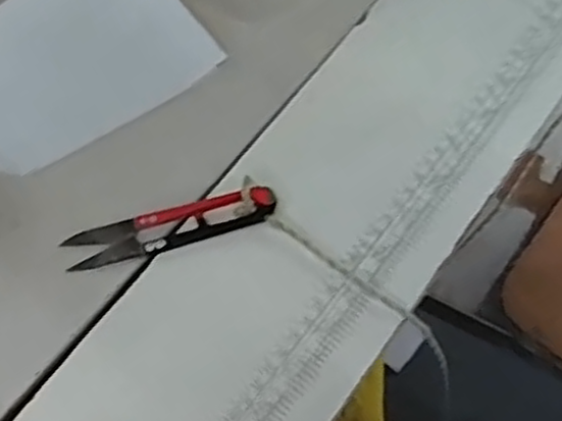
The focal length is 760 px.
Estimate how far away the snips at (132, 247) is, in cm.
36.5
